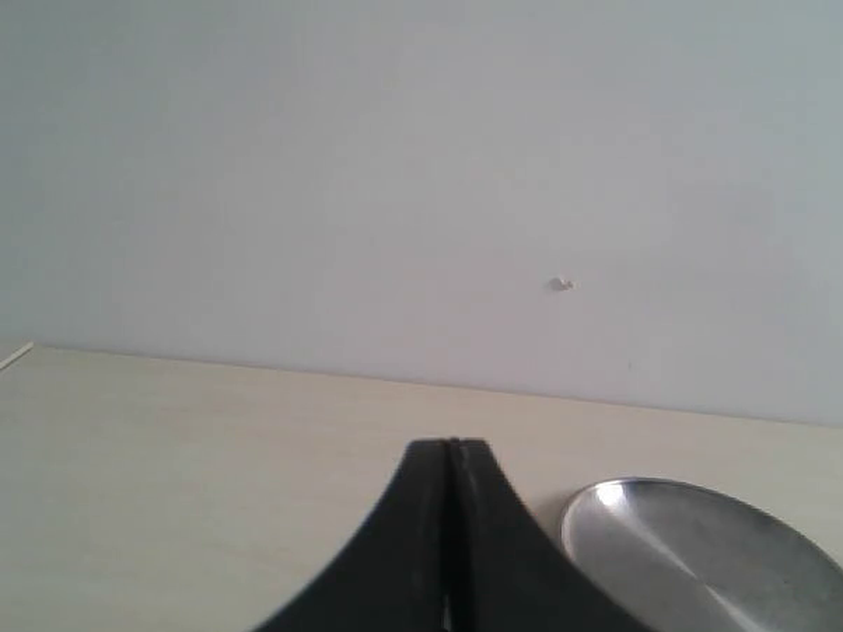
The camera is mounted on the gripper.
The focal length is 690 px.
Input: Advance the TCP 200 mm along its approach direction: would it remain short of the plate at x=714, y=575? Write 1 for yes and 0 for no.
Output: 1
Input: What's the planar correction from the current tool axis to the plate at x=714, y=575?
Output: To center the plate at x=714, y=575 on the tool axis, the gripper moves 7.2 in right and 10.5 in down.
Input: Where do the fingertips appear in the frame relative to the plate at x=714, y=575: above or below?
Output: The fingertips appear above the plate at x=714, y=575 in the frame.
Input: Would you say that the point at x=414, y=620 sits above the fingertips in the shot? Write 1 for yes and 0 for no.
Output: 0.
